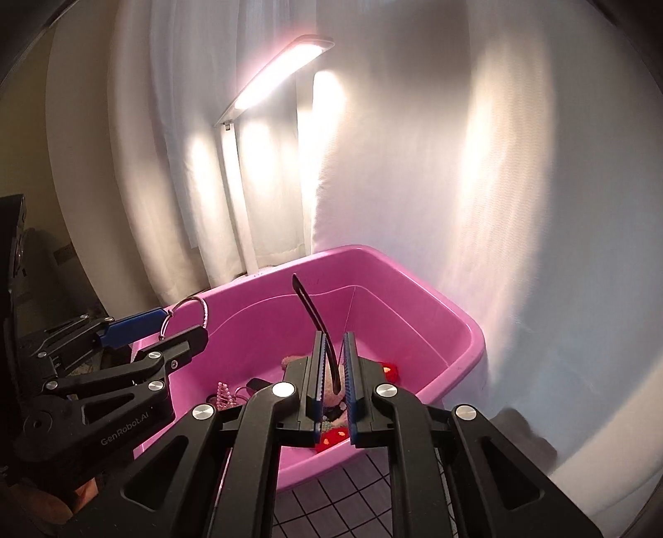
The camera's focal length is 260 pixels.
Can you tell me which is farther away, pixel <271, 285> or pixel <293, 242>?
pixel <293, 242>
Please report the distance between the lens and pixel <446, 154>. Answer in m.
0.242
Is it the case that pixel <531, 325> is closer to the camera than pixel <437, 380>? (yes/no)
yes
